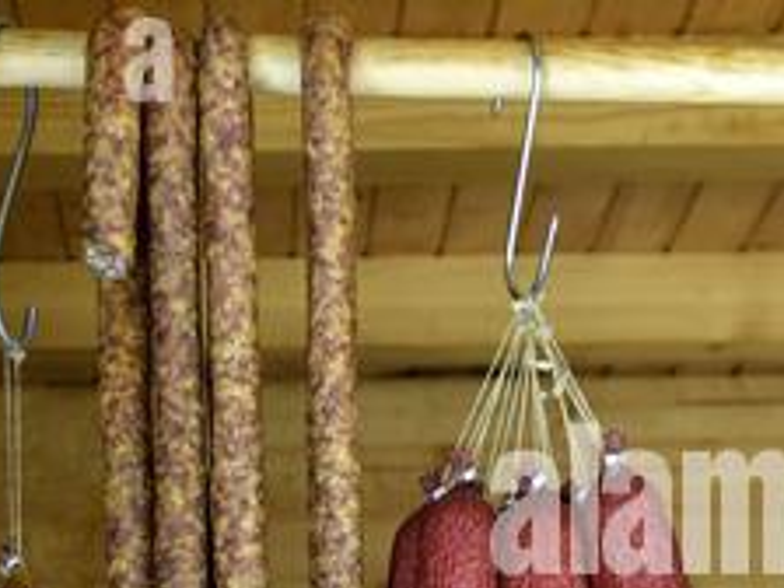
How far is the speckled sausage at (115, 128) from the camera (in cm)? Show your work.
Edges: (115, 13), (110, 279)
Actual size ≈ 31.2 cm
Size in pixels = sqrt((115 - 110)^2 + (279 - 13)^2) = 266 px
Focal length ≈ 2980 px
Depth = focal length * actual size / size in pixels = 2980 * 31.2 / 266 = 349.5 cm
